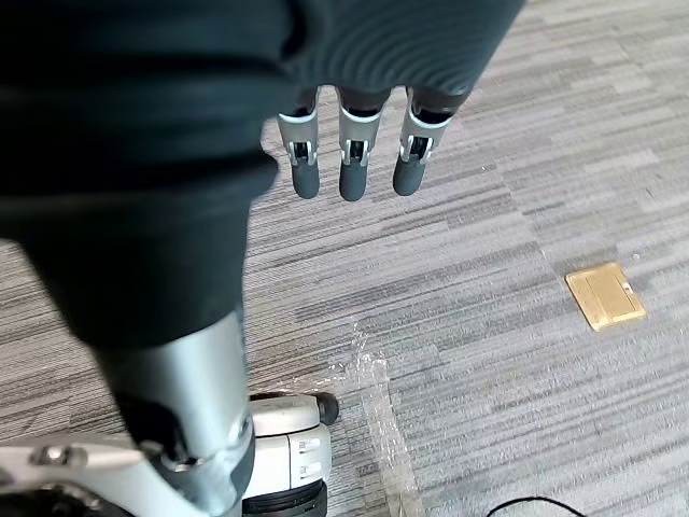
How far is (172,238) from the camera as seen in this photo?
0.252 ft

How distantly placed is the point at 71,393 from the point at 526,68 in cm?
139.2

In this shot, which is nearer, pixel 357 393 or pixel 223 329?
pixel 223 329

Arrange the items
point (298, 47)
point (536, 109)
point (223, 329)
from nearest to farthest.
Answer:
1. point (298, 47)
2. point (223, 329)
3. point (536, 109)

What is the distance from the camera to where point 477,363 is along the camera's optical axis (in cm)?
66.4

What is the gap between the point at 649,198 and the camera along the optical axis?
2.530ft

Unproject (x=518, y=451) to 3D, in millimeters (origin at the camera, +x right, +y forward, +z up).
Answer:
(345, 613, -341)

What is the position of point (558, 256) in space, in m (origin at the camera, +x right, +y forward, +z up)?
(0.498, 0.728, 0.032)

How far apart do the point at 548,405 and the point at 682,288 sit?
40.9 cm

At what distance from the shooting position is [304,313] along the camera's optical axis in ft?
2.35

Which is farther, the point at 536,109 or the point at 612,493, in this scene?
the point at 536,109

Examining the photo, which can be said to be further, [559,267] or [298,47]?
[559,267]

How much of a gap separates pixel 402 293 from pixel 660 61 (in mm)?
1062

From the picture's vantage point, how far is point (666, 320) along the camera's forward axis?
26.43 inches

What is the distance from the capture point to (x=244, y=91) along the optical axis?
2.73 inches

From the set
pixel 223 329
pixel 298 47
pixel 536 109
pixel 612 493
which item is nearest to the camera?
pixel 298 47

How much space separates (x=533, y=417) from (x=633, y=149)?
730 mm

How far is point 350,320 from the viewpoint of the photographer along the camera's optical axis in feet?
2.32

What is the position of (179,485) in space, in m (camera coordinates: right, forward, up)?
(-0.057, 0.118, -0.078)

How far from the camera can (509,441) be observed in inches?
24.38

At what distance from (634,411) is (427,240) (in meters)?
0.52

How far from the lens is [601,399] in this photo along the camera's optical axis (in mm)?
628

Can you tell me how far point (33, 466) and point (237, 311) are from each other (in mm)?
193
